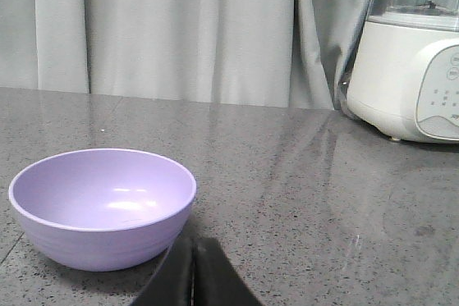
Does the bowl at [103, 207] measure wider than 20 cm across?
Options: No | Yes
No
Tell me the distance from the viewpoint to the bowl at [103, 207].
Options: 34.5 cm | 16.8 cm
34.5 cm
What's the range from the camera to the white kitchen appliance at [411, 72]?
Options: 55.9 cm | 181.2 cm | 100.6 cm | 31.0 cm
55.9 cm
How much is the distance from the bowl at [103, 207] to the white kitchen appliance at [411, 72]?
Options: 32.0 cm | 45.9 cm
45.9 cm
